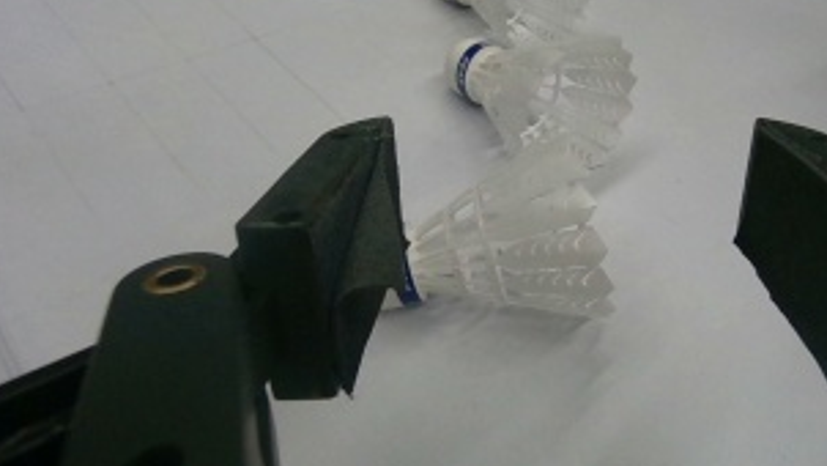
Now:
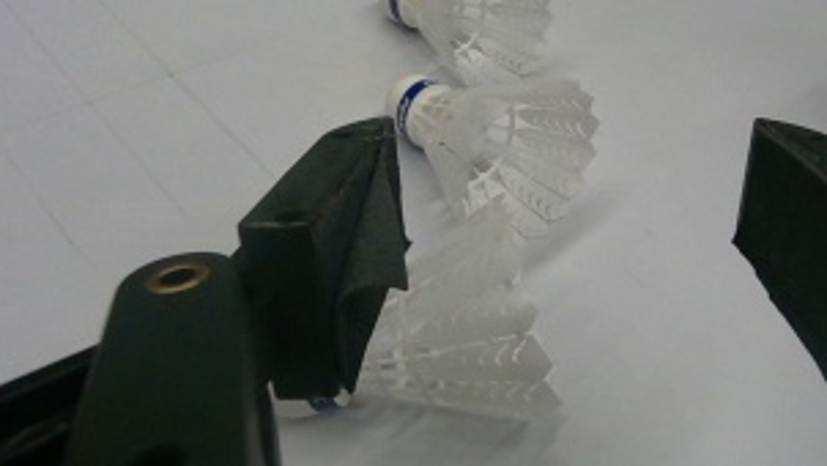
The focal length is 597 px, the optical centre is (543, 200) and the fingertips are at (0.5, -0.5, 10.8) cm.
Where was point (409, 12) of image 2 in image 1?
out of view
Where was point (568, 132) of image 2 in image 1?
[608, 89]
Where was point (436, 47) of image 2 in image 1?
[487, 21]
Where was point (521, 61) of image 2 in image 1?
[562, 35]
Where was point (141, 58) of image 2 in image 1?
[228, 25]
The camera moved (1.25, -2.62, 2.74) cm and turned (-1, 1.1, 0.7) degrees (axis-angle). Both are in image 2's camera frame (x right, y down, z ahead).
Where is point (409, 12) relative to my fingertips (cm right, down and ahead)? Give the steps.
Same point in image 1: out of view, so can't triangulate
Depth ≈ 27.2 cm
Right of the camera = (x - centre x) × depth / focal length = (409 - 543) × 27.2 / 597 = -6.1 cm
Down from the camera = (y - centre y) × depth / focal length = (12 - 200) × 27.2 / 597 = -8.6 cm
From the fingertips = (right, down, depth) - fingertips = (-6.1, -8.6, 27.2) - (0.5, -0.5, 10.8) = (-6.6, -8.1, 16.4) cm
Between the fingers? no
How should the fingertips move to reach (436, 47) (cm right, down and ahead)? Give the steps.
Same point in image 1: (487, 21)
Lens distortion: small
Without the rotation = (487, 21) rotated by (1, -1.1, -0.7) degrees = (473, 10)
Disparity in x = 473 - 436 = 37 px
Pixels from centre = 473 - 543 = -70 px
Depth = (focal length × move right - pixels from centre × move ahead) / disparity = (597 × 1.25 - (-70) × 2.74) / 37 = (746.25 - (-191.8)) / 37 = 938.05 / 37 = 25.4 cm
Right of the camera = (x - centre x) × depth / focal length = (436 - 543) × 25.4 / 597 = -4.6 cm
Down from the camera = (y - centre y) × depth / focal length = (47 - 200) × 25.4 / 597 = -6.5 cm
From the fingertips = (right, down, depth) - fingertips = (-4.6, -6.5, 25.4) - (0.5, -0.5, 10.8) = (-5.1, -6.0, 14.6) cm
Between the fingers? no
